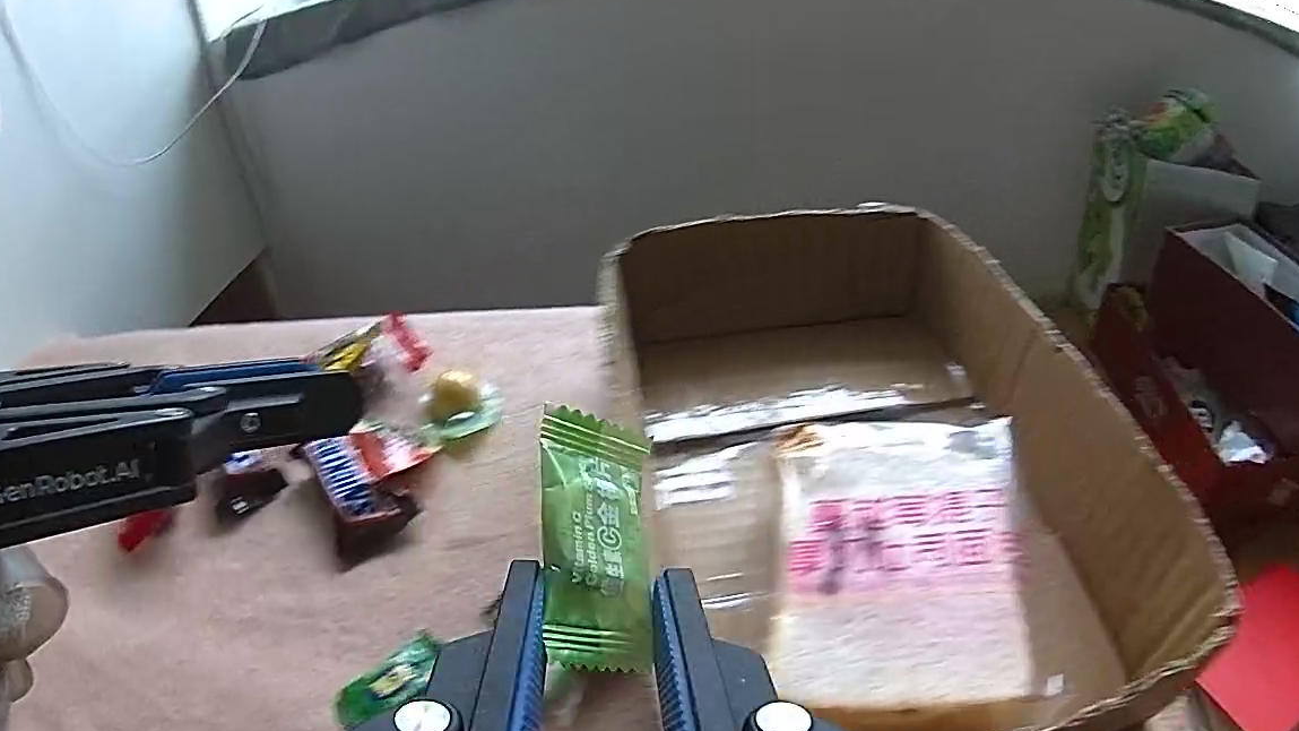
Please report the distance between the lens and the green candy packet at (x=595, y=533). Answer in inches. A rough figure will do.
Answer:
5 inches
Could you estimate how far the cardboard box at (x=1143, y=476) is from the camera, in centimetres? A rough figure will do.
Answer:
18 centimetres
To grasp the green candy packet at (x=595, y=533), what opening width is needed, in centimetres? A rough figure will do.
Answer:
2 centimetres
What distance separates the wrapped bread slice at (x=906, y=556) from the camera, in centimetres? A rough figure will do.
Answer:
19 centimetres
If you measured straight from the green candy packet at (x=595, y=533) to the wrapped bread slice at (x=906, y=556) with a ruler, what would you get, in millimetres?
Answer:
115 millimetres
